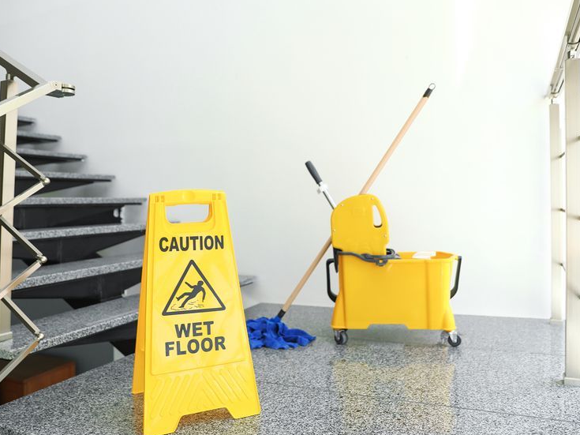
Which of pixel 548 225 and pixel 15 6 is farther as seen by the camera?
pixel 15 6

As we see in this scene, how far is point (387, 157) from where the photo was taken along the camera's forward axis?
225 centimetres

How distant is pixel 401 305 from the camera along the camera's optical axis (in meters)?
2.05

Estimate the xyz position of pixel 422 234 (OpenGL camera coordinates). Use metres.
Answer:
(0.71, -0.09, -2.70)

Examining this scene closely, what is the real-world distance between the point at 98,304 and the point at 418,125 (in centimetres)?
183

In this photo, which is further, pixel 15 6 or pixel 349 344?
pixel 15 6

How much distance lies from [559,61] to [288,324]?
1.64 meters

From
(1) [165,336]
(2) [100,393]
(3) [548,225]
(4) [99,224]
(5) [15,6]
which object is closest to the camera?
(1) [165,336]

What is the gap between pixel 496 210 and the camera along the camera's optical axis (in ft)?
8.42

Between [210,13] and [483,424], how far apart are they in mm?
2769

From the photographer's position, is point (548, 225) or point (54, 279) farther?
point (548, 225)

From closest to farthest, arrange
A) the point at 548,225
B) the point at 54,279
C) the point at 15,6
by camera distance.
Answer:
the point at 54,279 → the point at 548,225 → the point at 15,6

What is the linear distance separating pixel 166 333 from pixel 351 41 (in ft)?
6.79

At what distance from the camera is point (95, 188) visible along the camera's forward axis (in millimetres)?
3476

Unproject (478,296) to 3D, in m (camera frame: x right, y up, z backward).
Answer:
(0.97, -0.41, -2.61)

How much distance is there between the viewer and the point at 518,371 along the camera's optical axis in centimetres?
174

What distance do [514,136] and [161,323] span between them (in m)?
2.00

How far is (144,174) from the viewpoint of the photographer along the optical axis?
3.37 meters

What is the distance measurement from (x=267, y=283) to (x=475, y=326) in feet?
3.96

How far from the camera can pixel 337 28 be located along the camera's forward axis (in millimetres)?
2861

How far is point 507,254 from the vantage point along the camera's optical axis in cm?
255

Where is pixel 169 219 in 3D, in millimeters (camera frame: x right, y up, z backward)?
(-768, -16, -3237)

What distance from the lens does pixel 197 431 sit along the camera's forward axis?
132 centimetres
